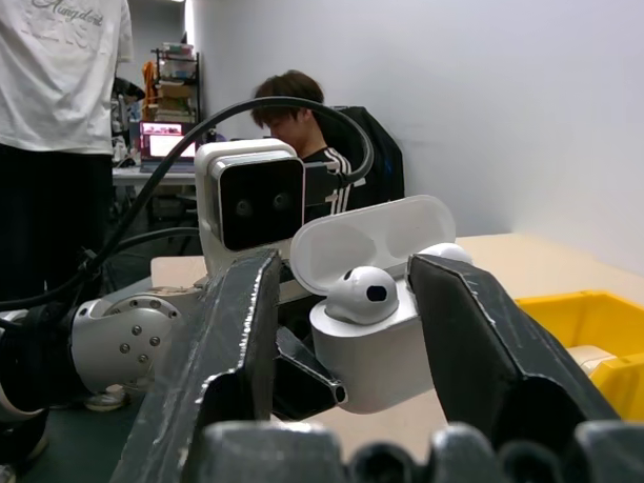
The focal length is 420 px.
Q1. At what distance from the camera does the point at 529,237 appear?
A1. Approximately 924 millimetres

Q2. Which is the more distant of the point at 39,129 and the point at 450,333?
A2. The point at 39,129

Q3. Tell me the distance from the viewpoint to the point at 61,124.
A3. Approximately 996 millimetres

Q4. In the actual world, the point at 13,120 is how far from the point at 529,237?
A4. Approximately 1206 millimetres

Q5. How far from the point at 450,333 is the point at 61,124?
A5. Approximately 1167 millimetres

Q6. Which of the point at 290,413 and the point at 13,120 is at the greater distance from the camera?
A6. The point at 13,120

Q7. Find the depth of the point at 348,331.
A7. Approximately 131 millimetres

